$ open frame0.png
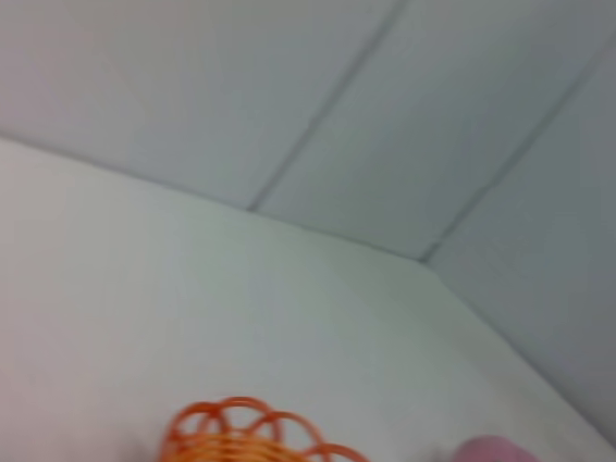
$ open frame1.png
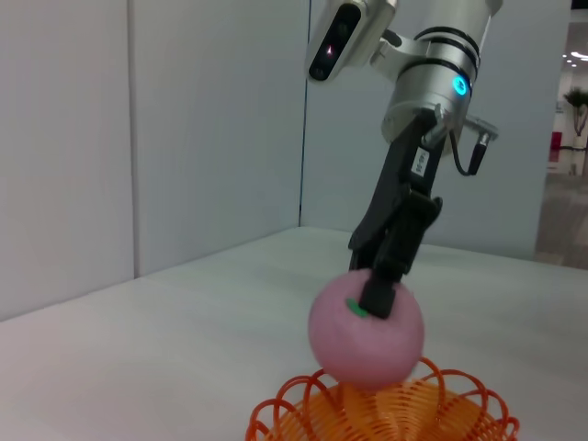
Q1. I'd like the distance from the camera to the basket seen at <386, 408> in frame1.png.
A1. Along the camera's viewing axis, the basket seen at <386, 408> in frame1.png is 354 millimeters out.

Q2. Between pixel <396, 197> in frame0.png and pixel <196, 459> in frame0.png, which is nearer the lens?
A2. Of pixel <196, 459> in frame0.png and pixel <396, 197> in frame0.png, nearest the camera position is pixel <196, 459> in frame0.png.

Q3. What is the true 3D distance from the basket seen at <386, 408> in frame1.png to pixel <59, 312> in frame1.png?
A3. The estimated distance from pixel <59, 312> in frame1.png to the basket seen at <386, 408> in frame1.png is 345 millimeters.

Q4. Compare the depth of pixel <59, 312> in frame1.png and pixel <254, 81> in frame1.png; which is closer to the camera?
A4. Comparing pixel <59, 312> in frame1.png with pixel <254, 81> in frame1.png, the nearer to the camera is pixel <59, 312> in frame1.png.

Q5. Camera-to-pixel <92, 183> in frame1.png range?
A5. The camera's distance to pixel <92, 183> in frame1.png comes out to 582 millimeters.

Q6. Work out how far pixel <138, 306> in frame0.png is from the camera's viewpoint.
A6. Pixel <138, 306> in frame0.png lies at roughly 357 millimeters from the camera.

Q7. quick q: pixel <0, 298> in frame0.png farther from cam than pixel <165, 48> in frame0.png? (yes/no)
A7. No

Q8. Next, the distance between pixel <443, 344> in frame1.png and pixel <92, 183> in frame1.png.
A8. In the real scene, pixel <443, 344> in frame1.png and pixel <92, 183> in frame1.png are separated by 381 millimeters, point to point.

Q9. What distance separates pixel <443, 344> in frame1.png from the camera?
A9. The distance between the lens and pixel <443, 344> in frame1.png is 508 millimeters.

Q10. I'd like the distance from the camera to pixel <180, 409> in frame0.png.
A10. From the lens, pixel <180, 409> in frame0.png is about 308 millimeters away.

